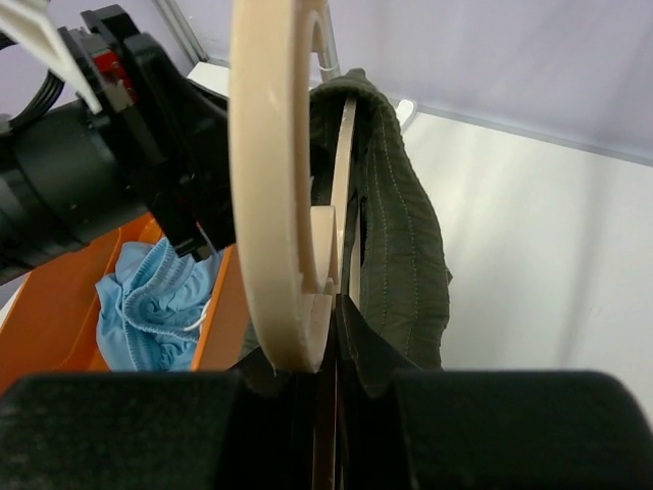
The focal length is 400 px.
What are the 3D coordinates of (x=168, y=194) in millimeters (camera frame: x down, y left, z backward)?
(-24, 71, -176)

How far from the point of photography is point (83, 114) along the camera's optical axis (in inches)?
6.60

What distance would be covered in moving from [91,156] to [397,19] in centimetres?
57.1

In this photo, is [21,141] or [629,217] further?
[629,217]

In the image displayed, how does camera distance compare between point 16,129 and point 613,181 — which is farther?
point 613,181

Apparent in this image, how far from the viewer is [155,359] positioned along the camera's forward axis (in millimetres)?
527

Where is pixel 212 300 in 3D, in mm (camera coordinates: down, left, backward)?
(57, 131, -444)

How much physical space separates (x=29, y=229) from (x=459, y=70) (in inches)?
24.94

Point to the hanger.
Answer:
(269, 184)

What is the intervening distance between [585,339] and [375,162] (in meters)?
0.448

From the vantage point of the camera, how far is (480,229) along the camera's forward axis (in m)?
0.595

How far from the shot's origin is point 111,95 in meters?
0.147

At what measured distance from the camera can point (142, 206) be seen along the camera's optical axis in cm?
18.2

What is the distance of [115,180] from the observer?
0.556 feet

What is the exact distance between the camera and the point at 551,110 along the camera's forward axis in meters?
0.613

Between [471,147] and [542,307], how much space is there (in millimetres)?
284

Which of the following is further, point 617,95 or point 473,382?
point 617,95

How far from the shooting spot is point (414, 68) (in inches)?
26.33
